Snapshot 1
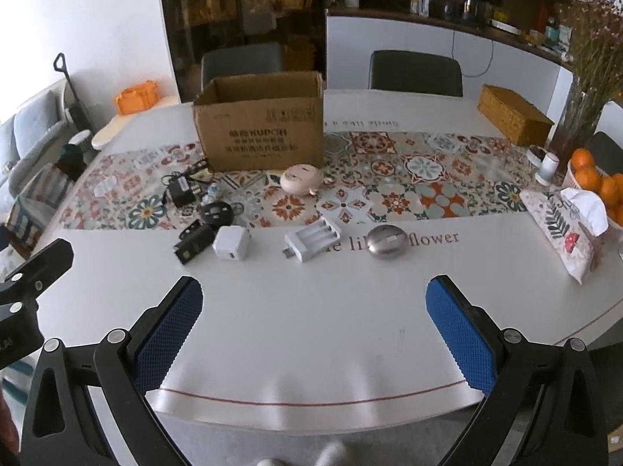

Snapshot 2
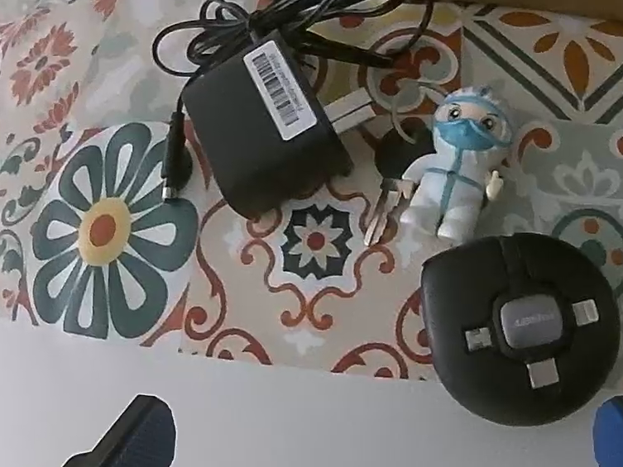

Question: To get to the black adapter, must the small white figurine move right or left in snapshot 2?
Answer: left

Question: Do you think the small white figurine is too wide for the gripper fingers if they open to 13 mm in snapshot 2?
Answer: Yep

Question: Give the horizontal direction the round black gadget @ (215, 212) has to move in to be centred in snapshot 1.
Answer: right

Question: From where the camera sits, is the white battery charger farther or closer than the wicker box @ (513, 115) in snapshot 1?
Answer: closer

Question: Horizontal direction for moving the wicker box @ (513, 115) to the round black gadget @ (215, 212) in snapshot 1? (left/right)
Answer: left

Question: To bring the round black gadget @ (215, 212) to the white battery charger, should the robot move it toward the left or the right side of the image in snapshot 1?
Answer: right

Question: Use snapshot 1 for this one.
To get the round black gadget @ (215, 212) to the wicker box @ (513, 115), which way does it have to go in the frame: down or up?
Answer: up

